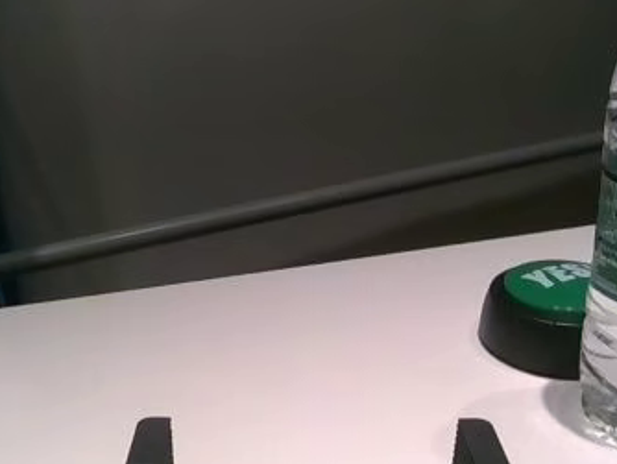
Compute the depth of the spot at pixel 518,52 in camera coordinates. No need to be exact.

1051 mm.

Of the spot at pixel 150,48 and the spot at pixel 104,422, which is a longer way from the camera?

The spot at pixel 150,48.

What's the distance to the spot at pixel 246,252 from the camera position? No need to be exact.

1016 mm.

